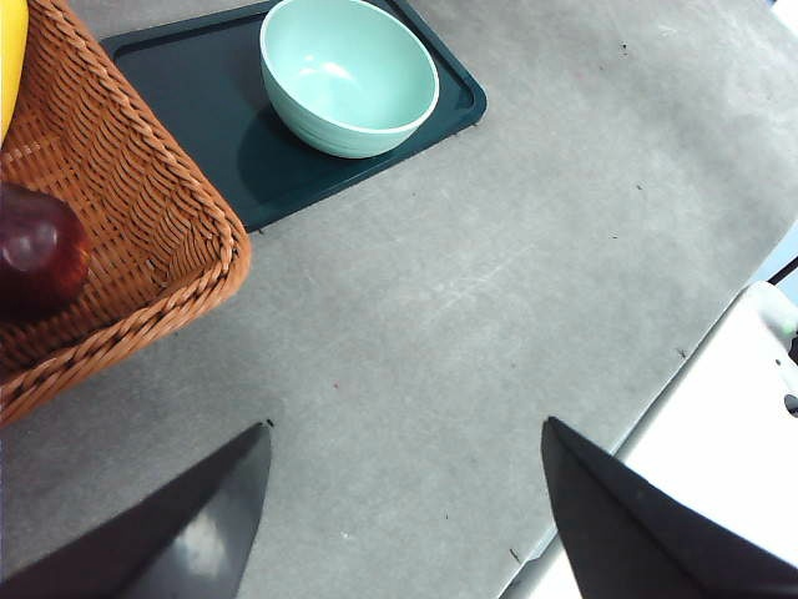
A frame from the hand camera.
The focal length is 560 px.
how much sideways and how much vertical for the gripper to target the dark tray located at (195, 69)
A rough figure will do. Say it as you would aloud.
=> Left one hundred forty-nine millimetres / up eighty-three millimetres.
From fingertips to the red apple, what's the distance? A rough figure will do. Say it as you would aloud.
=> Two hundred seven millimetres.
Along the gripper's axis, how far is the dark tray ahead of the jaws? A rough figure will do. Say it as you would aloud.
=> Three hundred twenty-one millimetres.
